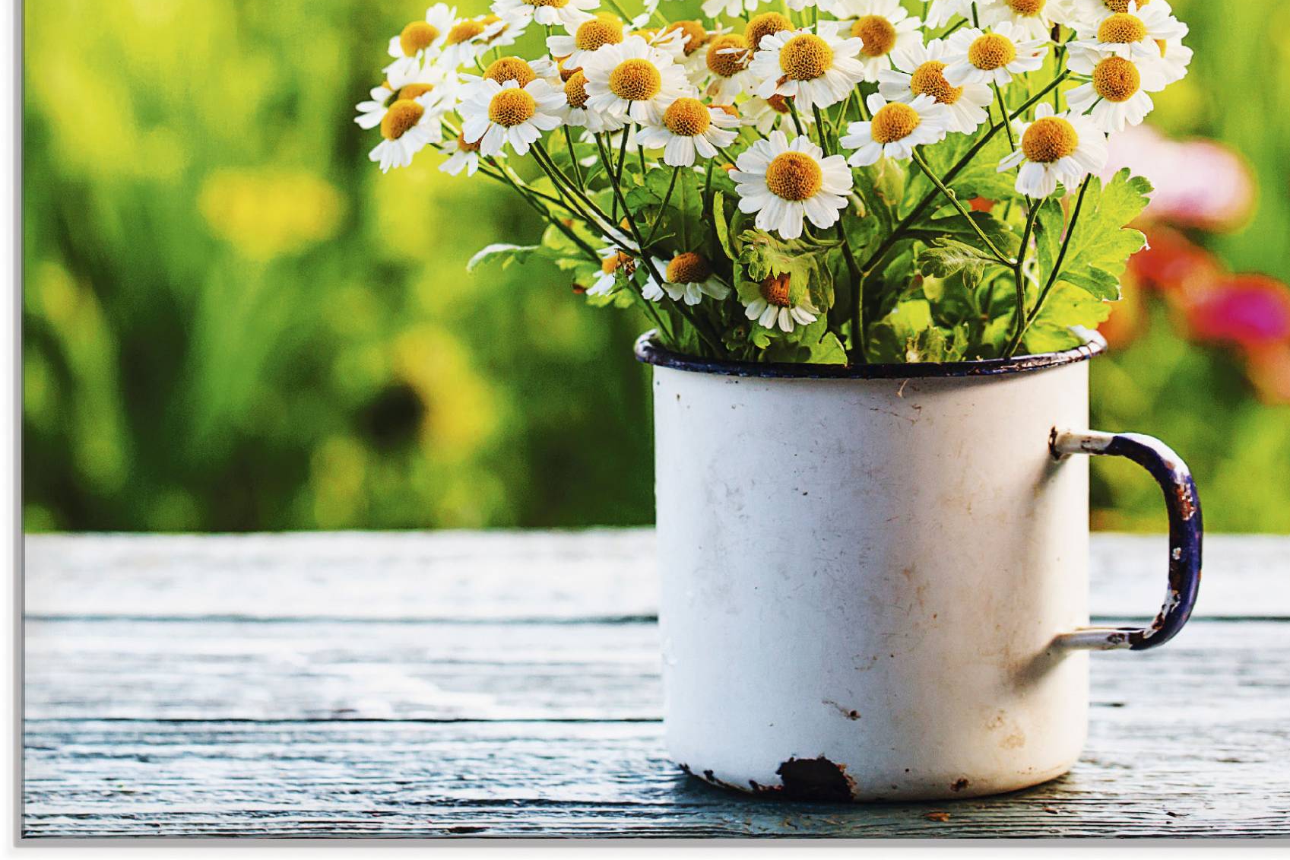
**Question:** Please estimate how far the green stem at (x=1056, y=266) lies from the dark blue rim of mug at (x=861, y=372). Use a full sentence.
**Answer:** Measured in 3D, the distance from the green stem at (x=1056, y=266) to the dark blue rim of mug at (x=861, y=372) is 4.3 cm.

**Question:** What distance separates the white enamel mug at (x=886, y=571) from the camera? Use a full sentence.
**Answer:** Seen from the camera, the white enamel mug at (x=886, y=571) lies at a depth of 46.2 cm.

**Question:** What depth does the camera see the green stem at (x=1056, y=266) at? Use a full sentence.
**Answer:** The z-distance from the camera to the green stem at (x=1056, y=266) is 45.9 cm.

